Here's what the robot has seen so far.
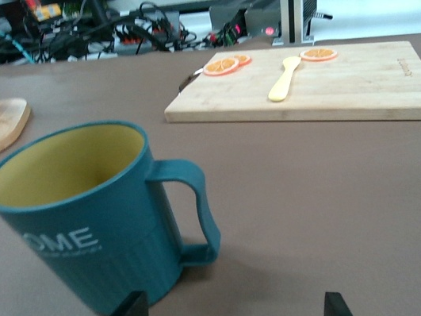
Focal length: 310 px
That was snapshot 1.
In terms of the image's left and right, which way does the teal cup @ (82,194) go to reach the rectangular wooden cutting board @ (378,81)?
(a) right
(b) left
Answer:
(a) right
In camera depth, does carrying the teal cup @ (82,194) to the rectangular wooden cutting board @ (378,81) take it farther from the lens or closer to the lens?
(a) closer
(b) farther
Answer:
(b) farther
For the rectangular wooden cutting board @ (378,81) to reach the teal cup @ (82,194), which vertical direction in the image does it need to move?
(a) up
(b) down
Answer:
(b) down
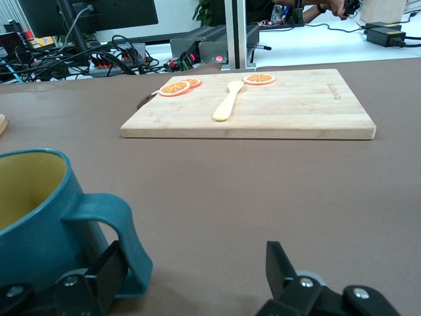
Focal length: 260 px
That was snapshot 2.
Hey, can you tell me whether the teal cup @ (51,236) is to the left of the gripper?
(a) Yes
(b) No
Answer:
(a) Yes
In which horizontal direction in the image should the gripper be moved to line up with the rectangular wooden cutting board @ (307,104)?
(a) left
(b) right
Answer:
(b) right
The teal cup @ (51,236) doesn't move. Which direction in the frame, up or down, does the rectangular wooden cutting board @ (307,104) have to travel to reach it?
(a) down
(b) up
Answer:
(a) down
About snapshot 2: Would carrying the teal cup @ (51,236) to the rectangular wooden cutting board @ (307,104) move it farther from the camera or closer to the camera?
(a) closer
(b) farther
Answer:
(b) farther
